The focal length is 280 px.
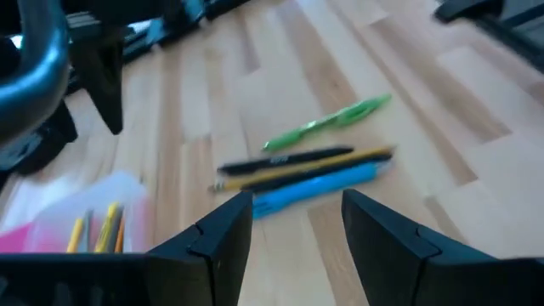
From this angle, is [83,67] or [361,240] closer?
[361,240]

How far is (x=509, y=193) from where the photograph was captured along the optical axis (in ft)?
0.646

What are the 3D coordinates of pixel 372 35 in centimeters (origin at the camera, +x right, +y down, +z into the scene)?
(12.5, -15.3, 34.7)

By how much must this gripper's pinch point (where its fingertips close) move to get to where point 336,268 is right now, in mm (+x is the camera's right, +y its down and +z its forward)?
(38, 67, 101)

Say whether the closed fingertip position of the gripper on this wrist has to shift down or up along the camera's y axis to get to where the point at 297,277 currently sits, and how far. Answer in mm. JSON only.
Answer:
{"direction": "down", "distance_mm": 77}

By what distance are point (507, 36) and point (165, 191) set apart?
398mm

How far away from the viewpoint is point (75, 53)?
16.9cm

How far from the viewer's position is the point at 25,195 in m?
0.430

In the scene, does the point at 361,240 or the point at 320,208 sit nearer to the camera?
the point at 361,240

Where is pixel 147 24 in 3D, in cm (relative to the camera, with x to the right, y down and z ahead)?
(-27.0, -28.1, 58.2)

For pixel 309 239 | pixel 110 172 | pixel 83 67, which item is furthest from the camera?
pixel 110 172

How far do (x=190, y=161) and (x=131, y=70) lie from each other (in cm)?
33.0

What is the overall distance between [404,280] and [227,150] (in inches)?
10.85

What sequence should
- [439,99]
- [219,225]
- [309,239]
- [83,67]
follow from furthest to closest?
[439,99]
[309,239]
[83,67]
[219,225]

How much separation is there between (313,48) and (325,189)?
0.219m

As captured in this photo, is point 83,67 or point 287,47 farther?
point 287,47

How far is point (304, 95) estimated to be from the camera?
33.0 centimetres

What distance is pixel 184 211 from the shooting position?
29.7 cm

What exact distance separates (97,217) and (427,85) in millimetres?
399

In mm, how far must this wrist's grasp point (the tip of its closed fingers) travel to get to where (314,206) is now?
141

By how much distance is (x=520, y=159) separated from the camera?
206 millimetres

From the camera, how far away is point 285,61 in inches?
14.98

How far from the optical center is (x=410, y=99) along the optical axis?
0.892ft

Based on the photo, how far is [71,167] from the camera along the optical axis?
427 millimetres

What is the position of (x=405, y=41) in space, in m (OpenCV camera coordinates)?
(0.154, -0.135, 0.320)

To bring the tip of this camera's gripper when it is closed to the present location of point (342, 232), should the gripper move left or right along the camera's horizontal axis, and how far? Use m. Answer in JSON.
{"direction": "right", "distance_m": 0.046}

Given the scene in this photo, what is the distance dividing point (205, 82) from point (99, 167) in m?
0.199
